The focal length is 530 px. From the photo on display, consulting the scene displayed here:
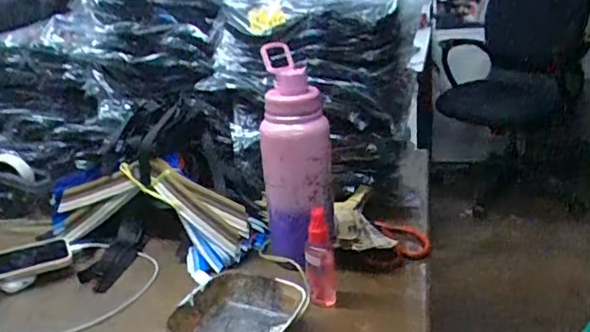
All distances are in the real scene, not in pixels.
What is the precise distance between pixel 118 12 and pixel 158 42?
81 millimetres

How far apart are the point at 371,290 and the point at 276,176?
0.18 metres

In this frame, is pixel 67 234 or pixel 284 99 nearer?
pixel 284 99

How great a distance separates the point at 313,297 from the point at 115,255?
0.36 meters

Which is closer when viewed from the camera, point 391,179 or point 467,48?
point 391,179

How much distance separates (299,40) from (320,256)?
327 mm

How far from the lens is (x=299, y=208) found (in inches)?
26.48

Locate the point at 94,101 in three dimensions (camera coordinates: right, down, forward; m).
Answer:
(-0.354, -0.114, 0.931)

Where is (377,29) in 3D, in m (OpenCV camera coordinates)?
(0.112, -0.185, 0.714)

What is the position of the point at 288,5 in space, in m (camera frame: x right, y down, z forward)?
(-0.009, -0.230, 0.759)

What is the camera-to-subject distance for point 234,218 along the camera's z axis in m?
0.72

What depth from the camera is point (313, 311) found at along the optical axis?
0.61 metres

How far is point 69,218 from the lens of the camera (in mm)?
825

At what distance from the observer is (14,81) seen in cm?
94.7

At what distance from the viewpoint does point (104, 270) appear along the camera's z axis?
820 millimetres

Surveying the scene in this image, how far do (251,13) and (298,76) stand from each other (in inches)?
8.07

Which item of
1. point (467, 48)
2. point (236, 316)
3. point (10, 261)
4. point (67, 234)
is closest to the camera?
point (236, 316)

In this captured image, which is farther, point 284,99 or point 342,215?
point 342,215

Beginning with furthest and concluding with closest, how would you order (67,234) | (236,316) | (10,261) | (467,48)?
(467,48) → (67,234) → (10,261) → (236,316)

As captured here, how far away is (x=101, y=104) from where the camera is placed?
0.91 metres

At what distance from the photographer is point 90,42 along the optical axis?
2.785 ft

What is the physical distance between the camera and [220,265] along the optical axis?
71.5cm

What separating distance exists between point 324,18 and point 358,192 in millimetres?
268
